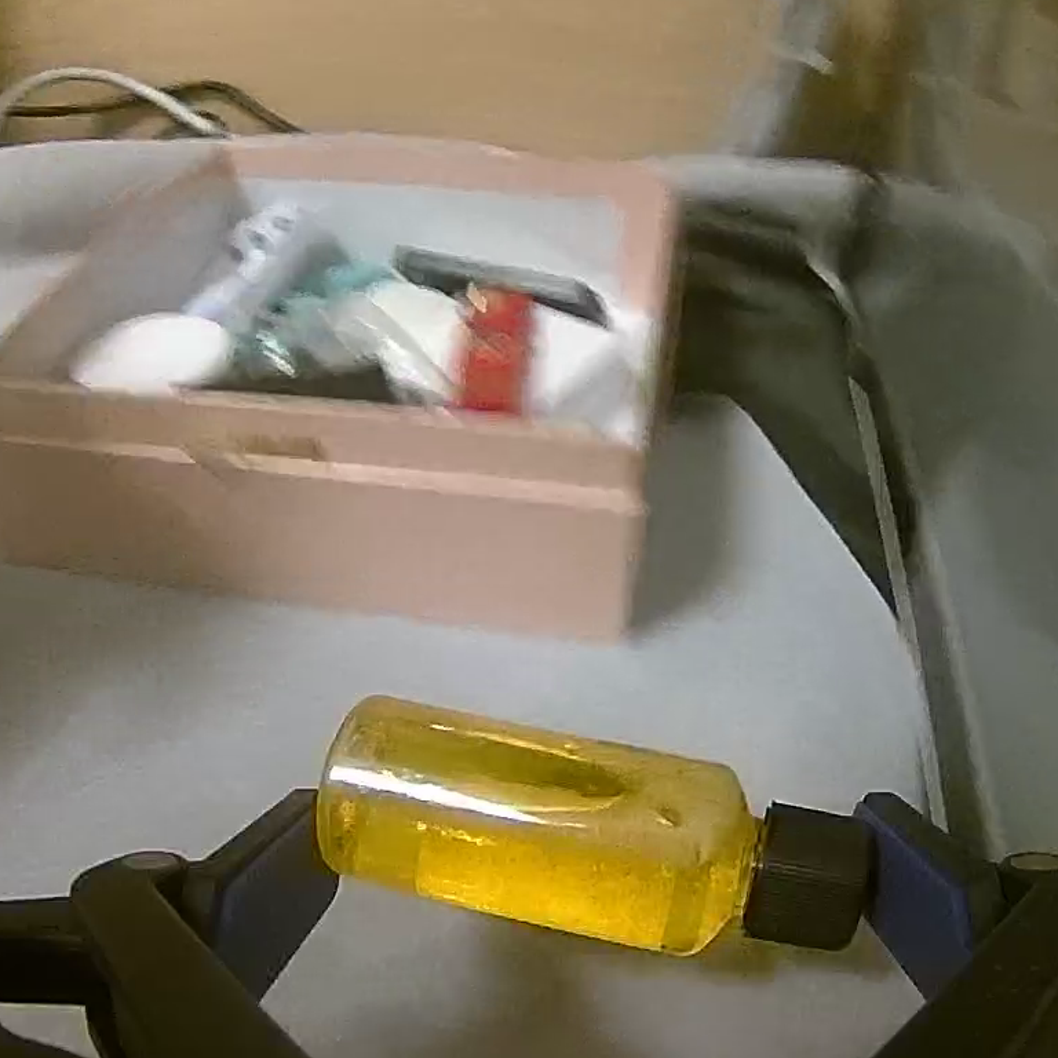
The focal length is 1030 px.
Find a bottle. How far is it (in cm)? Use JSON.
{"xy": [648, 850], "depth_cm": 12.1}
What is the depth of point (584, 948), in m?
0.210
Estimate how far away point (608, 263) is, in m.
0.416
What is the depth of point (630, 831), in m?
0.122
